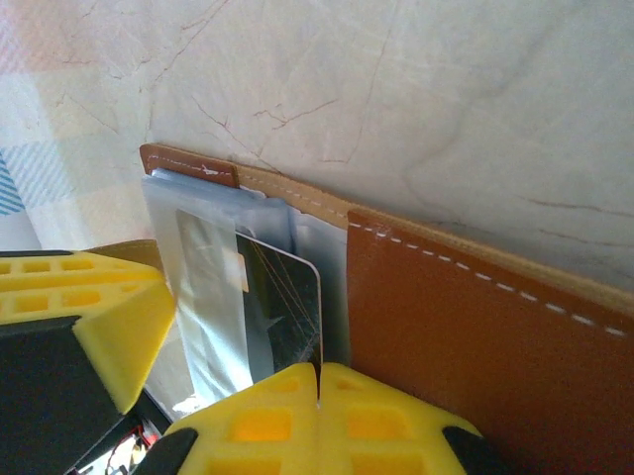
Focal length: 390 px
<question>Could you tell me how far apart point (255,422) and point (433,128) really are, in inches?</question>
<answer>2.4 inches.</answer>
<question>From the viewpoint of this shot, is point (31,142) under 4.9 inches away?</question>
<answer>No.</answer>
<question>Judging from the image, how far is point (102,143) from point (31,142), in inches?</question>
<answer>7.0 inches.</answer>
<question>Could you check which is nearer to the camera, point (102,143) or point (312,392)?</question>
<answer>Point (312,392).</answer>
